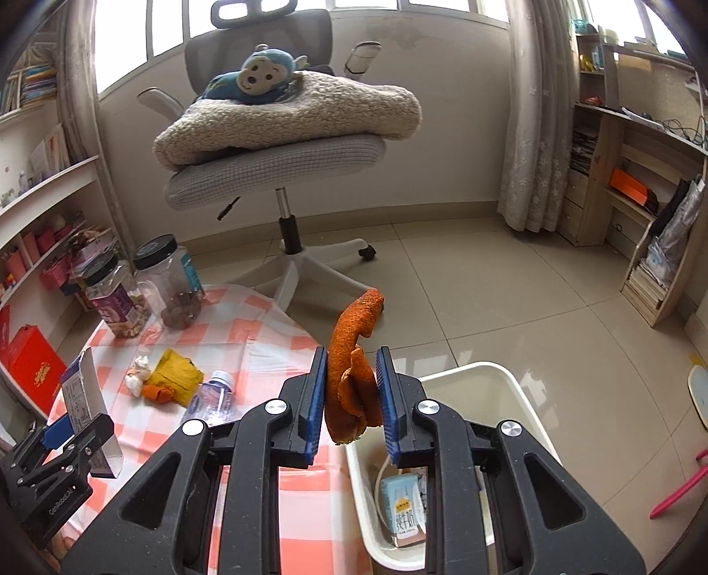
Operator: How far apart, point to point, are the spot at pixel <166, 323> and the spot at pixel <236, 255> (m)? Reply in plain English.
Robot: About 0.838 meters.
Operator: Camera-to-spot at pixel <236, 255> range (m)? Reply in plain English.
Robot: About 1.218 meters.
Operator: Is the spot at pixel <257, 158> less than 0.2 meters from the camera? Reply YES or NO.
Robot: NO.
